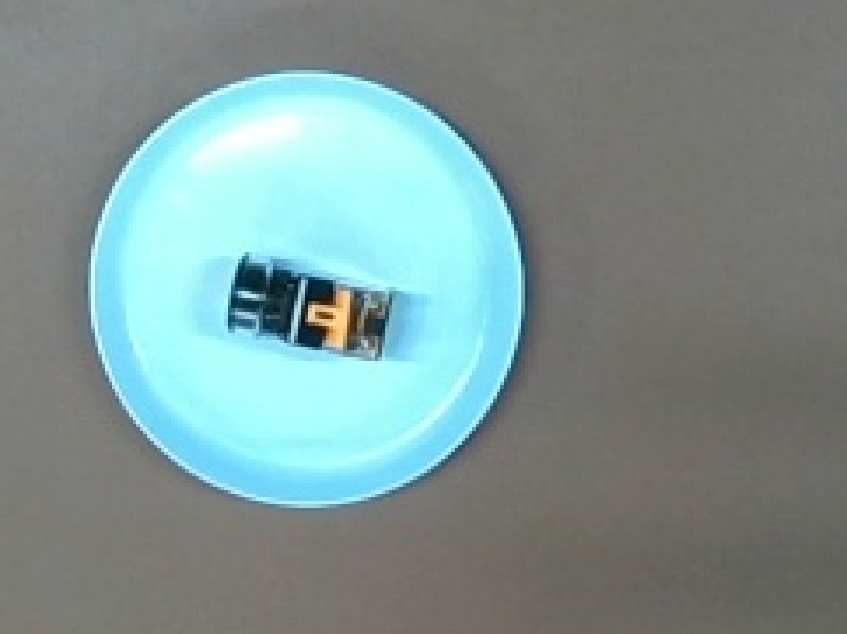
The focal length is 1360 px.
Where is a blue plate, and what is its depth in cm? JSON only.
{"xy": [229, 429], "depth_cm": 60.6}
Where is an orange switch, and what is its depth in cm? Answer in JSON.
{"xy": [309, 309], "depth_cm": 56.1}
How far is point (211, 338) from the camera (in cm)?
59.9
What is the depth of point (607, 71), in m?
0.580
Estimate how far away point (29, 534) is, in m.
0.620
